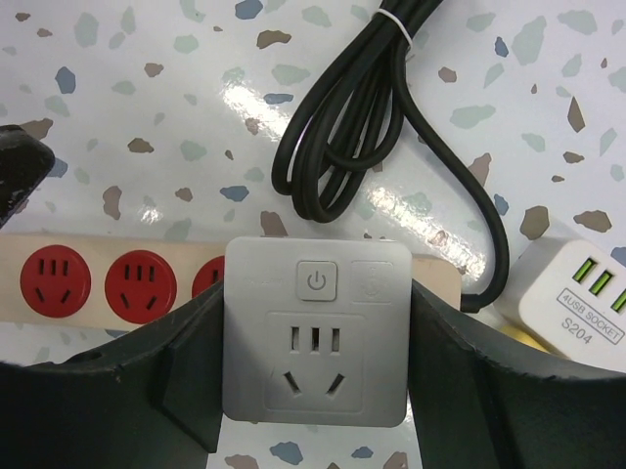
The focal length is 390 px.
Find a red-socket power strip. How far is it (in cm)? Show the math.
Pixel: (99, 281)
Opposite edges: (108, 329), (113, 238)
Span in pixels = sqrt((113 - 108)^2 + (329 - 238)^2) = 91 px
Real span ≈ 4.6 cm
Distance from the camera = focal length * real span / span in pixels = 390 * 4.6 / 91 = 19.7 cm
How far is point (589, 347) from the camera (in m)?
0.175
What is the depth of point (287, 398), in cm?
11.7
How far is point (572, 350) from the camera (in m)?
0.176
